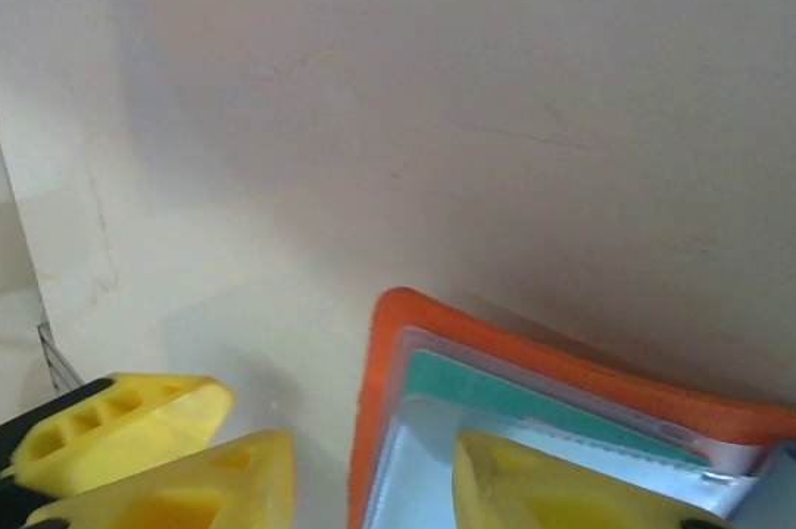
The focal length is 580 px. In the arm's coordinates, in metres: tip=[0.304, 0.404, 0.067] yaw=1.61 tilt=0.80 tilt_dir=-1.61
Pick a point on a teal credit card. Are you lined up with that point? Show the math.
Teal credit card: at (434, 375)
Spot straight below the gripper: (459, 396)
Error right in the picture ≈ -0.005 m
Error up in the picture ≈ 0.002 m
Picture right, in the arm's axes = (cos(yaw), sin(yaw)) = (cos(1.61), sin(1.61)) = (-0.039, 0.999)
Picture up, in the arm's axes = (-sin(yaw), cos(yaw)) = (-0.999, -0.039)
Move = error right × picture right + error up × picture up = -0.005 × (-0.039, 0.999) + 0.002 × (-0.999, -0.039) = (-0.002, -0.005) m
New position = tip + move = (0.304, 0.404) + (-0.002, -0.005) = (0.302, 0.399) m
Length of the move = √((-0.002)² + (-0.005)²) = 0.005 m
Lined up (within 0.02 m)? 0.005 < 0.02, so yes
